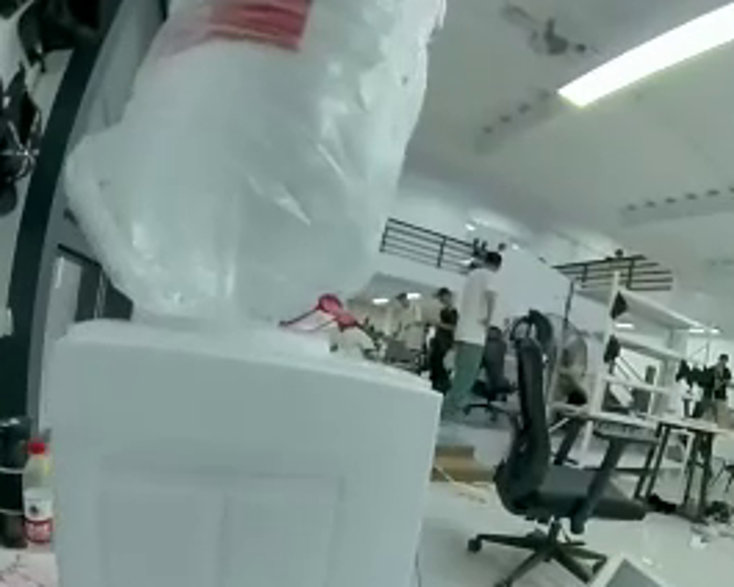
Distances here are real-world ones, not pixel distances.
**Please estimate how far the point at (364, 220) lies from the point at (558, 383).**
Estimated: 3889 millimeters.

**How far away does the point at (330, 247) sit from the point where this was shot?**
Somewhere near 325 millimeters.

**Now determine: the point at (436, 364) or the point at (275, 62), which is farther from the camera?**
The point at (436, 364) sits farther back.

